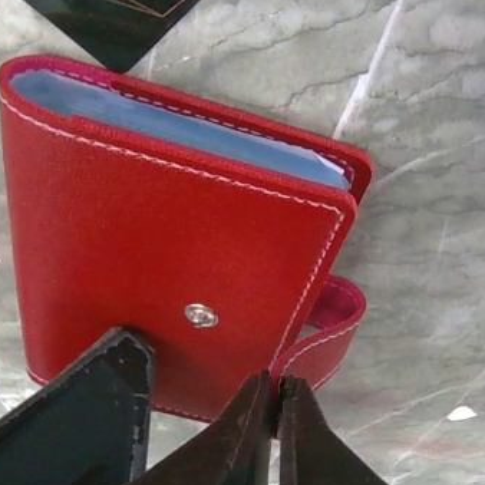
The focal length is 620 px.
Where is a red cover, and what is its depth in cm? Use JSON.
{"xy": [161, 227], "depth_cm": 13.6}
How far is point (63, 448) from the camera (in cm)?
14.7
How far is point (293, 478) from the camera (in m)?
0.083
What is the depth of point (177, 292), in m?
0.152
